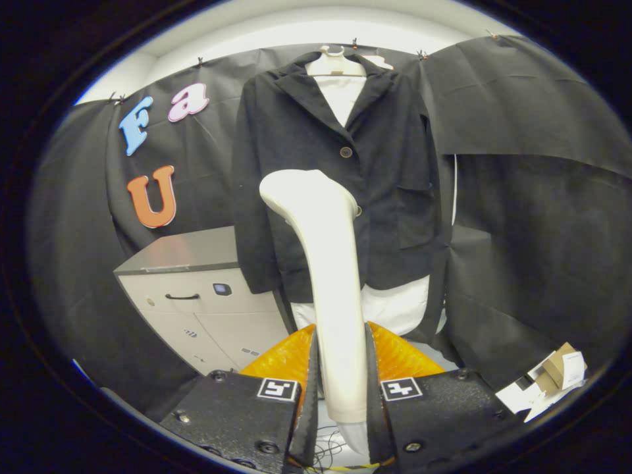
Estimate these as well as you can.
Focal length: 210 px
(1) From where this photo was taken, how far away is the dark jacket seen at column 326, row 164?
Solution: That's 37.5 centimetres.
(2) Need the farther of pixel column 426, row 207 and pixel column 205, row 222 from the camera.
Solution: I'd go with pixel column 205, row 222.
(3) Let me check the distance from the pale cabinet seen at column 201, row 302 to the dark jacket seen at column 326, row 164.
Solution: roughly 47.3 centimetres
(4) Would you say the pale cabinet seen at column 201, row 302 is behind pixel column 403, row 368, depth-wise, from the camera's view?
Solution: yes
(5) How far does pixel column 205, row 222 sit from pixel column 518, row 218?
Solution: approx 130.9 centimetres
